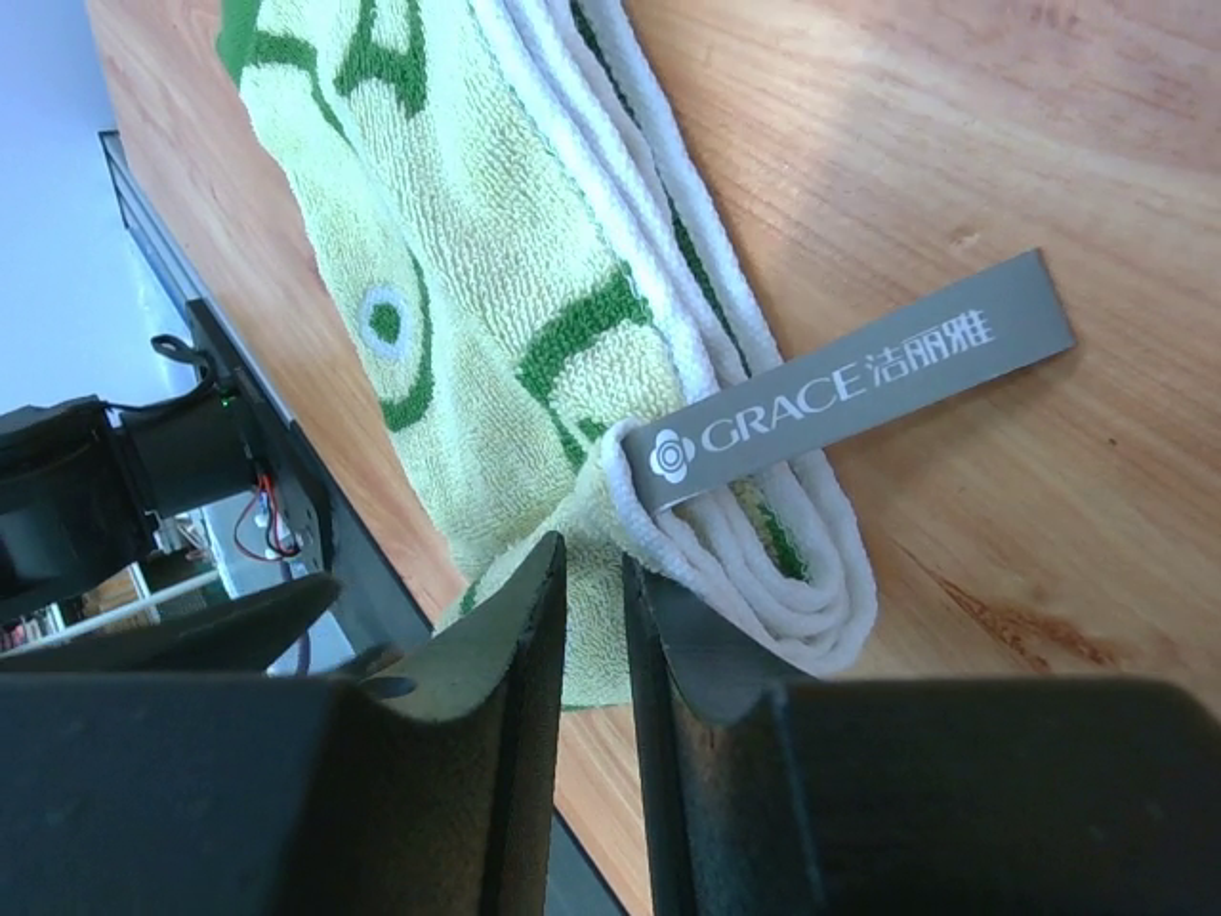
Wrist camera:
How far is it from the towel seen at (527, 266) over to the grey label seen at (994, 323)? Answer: 0.077 metres.
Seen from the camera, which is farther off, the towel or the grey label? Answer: The towel.
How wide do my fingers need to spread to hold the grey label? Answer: 0.012 metres.
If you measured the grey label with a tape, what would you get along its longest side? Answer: 0.059 metres.
